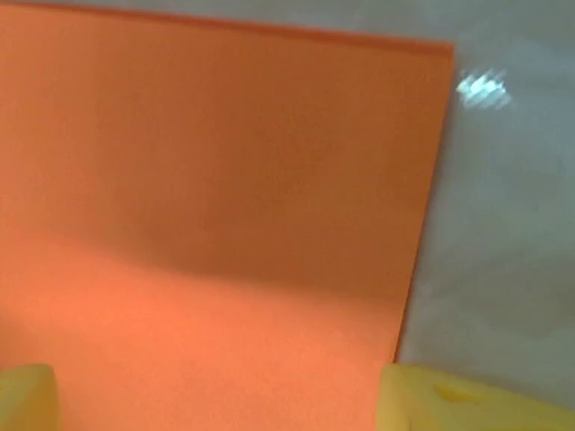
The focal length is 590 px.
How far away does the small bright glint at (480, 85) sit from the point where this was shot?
Roughly 8.5 cm.
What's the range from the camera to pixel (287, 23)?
It's roughly 9.3 cm from the lens.
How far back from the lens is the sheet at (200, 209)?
Close to 10.7 cm.
